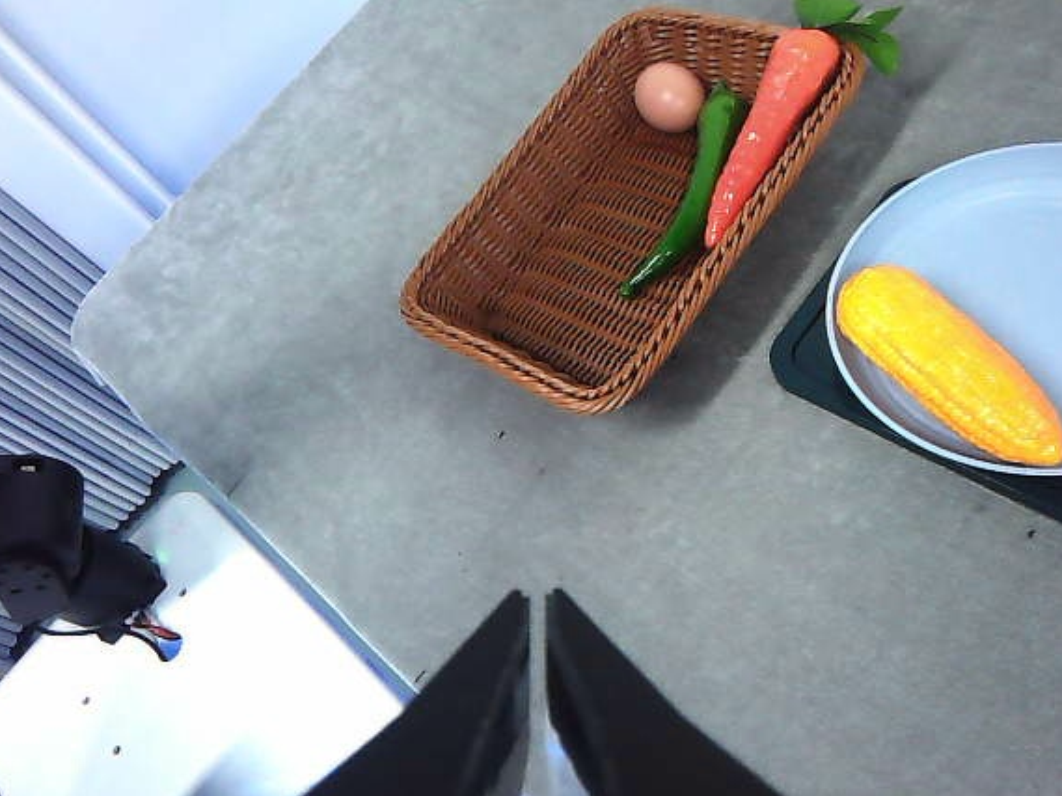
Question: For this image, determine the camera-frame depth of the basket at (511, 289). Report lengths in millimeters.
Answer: 598 mm

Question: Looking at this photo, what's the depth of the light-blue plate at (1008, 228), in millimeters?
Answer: 473 mm

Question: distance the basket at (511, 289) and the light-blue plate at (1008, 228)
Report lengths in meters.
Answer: 0.309 m

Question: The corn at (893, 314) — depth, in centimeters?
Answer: 43.1 cm

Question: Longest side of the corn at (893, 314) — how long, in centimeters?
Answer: 13.3 cm

